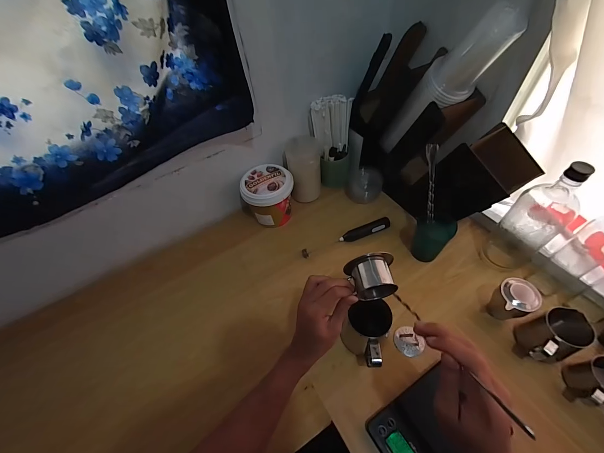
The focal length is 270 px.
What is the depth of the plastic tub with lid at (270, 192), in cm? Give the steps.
Opposite edges: (267, 164), (267, 227)
True span ≈ 16.8 cm
Span in pixels = 227 − 164 = 63 px
Distance from the camera = focal length × true span / span in pixels = 270 × 16.8 / 63 = 72.0 cm
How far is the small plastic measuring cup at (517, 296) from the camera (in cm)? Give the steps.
Opposite edges: (486, 304), (542, 303)
True span ≈ 10.8 cm
Span in pixels = √((542 − 486)² + (304 − 303)²) = 56 px
Distance from the camera = focal length × true span / span in pixels = 270 × 10.8 / 56 = 52.1 cm
